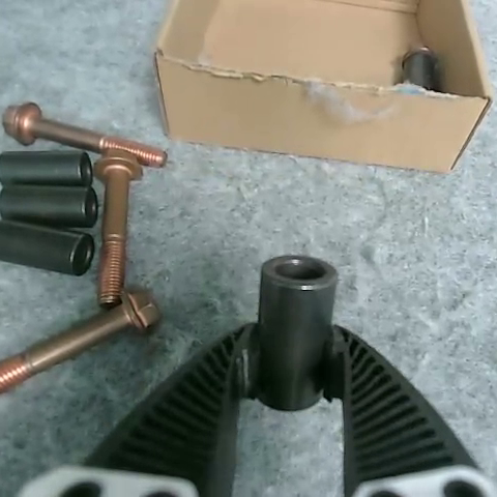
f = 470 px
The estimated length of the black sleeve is 4.1 cm.
